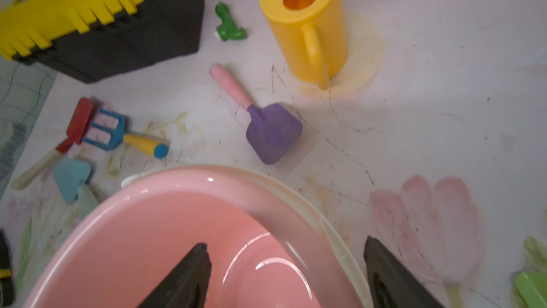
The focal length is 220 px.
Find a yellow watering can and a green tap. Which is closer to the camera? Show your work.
Yellow watering can: at (301, 4), depth ≈ 24.5 cm
Green tap: at (226, 29), depth ≈ 40.6 cm
Depths: 24.5 < 40.6
Answer: yellow watering can
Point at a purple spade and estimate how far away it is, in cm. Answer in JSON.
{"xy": [273, 130], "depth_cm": 31.4}
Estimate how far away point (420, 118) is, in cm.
26.9
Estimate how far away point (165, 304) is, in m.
0.064
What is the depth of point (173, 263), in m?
0.163
